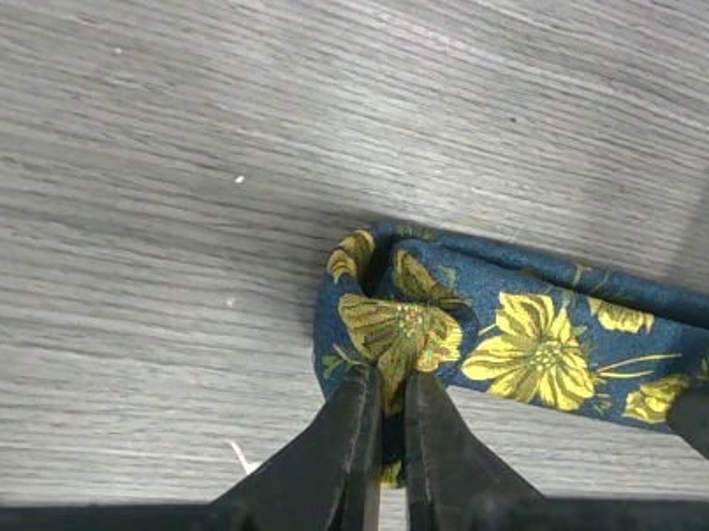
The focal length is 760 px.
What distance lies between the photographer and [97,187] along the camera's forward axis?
168 mm

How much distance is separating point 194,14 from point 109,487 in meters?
0.116

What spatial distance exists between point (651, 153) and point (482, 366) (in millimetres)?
75

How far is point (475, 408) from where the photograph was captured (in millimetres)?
217

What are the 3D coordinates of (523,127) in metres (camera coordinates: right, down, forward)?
(0.043, -0.035, 0.192)

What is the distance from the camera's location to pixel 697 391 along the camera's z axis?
0.205m

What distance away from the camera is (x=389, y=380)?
5.51 inches

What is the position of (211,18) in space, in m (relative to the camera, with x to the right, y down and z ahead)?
(-0.029, -0.052, 0.163)

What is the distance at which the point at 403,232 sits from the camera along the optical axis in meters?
0.192

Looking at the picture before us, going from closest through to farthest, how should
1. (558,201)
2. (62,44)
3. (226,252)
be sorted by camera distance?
(62,44) → (226,252) → (558,201)

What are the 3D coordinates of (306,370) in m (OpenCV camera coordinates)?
(-0.012, 0.027, 0.198)

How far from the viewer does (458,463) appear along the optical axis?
9.4 cm

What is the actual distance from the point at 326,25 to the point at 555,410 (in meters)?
0.131

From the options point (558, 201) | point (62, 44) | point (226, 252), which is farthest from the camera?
point (558, 201)

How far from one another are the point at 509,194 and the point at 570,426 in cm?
8.2

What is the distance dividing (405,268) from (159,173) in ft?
0.197

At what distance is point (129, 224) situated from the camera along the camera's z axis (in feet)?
0.568

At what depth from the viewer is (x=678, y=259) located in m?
0.221

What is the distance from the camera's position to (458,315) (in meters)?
0.193

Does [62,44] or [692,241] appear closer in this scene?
[62,44]

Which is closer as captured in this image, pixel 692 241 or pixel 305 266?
pixel 305 266

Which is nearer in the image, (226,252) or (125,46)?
(125,46)

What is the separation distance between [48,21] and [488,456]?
12.1cm
